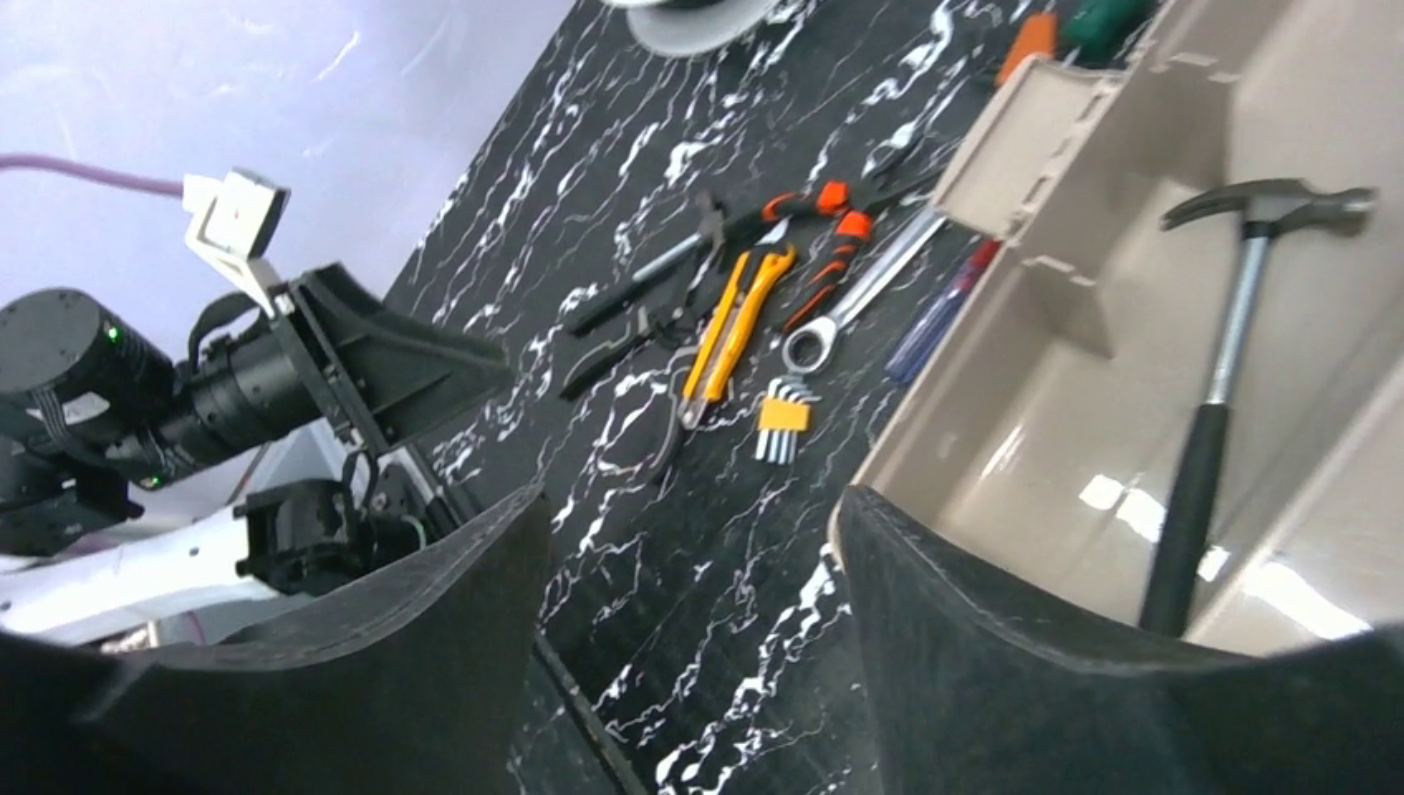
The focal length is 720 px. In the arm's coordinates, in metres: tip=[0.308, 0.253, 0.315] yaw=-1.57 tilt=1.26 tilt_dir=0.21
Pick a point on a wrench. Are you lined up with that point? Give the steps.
Wrench: pixel (817, 335)
Spot straight below the gripper: (986, 589)
Error right in the picture ~ -0.085 m
Error up in the picture ~ 0.167 m
Picture right, in the arm's axes = (cos(yaw), sin(yaw)) = (cos(-1.57), sin(-1.57)) = (0.001, -1.000)
Picture up, in the arm's axes = (-sin(yaw), cos(yaw)) = (1.000, 0.001)
Move = error right * picture right + error up * picture up = -0.085 * (0.001, -1.000) + 0.167 * (1.000, 0.001) = (0.167, 0.085) m
New position = tip + move = (0.308, 0.253) + (0.167, 0.085) = (0.475, 0.338) m
Length of the move = sqrt(0.167**2 + 0.085**2) = 0.187 m
Lined up (within 0.02 m)? 0.187 >= 0.02, so no
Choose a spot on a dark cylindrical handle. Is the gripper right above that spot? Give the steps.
Dark cylindrical handle: pixel (1196, 476)
Spot straight below the gripper: (986, 589)
Error right in the picture ~ 0.105 m
Error up in the picture ~ 0.046 m
Picture right, in the arm's axes = (cos(yaw), sin(yaw)) = (cos(-1.57), sin(-1.57)) = (0.001, -1.000)
Picture up, in the arm's axes = (-sin(yaw), cos(yaw)) = (1.000, 0.001)
Move = error right * picture right + error up * picture up = 0.105 * (0.001, -1.000) + 0.046 * (1.000, 0.001) = (0.046, -0.105) m
New position = tip + move = (0.308, 0.253) + (0.046, -0.105) = (0.354, 0.148) m
Length of the move = sqrt(0.046**2 + (-0.105)**2) = 0.115 m
Lined up (within 0.02 m)? 0.115 >= 0.02, so no
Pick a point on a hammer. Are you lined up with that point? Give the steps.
Hammer: pixel (1278, 206)
Spot straight below the gripper: (986, 589)
Error right in the picture ~ 0.164 m
Error up in the picture ~ 0.172 m
Picture right, in the arm's axes = (cos(yaw), sin(yaw)) = (cos(-1.57), sin(-1.57)) = (0.001, -1.000)
Picture up, in the arm's axes = (-sin(yaw), cos(yaw)) = (1.000, 0.001)
Move = error right * picture right + error up * picture up = 0.164 * (0.001, -1.000) + 0.172 * (1.000, 0.001) = (0.172, -0.164) m
New position = tip + move = (0.308, 0.253) + (0.172, -0.164) = (0.480, 0.089) m
Length of the move = sqrt(0.172**2 + (-0.164)**2) = 0.238 m
Lined up (within 0.02 m)? 0.238 >= 0.02, so no
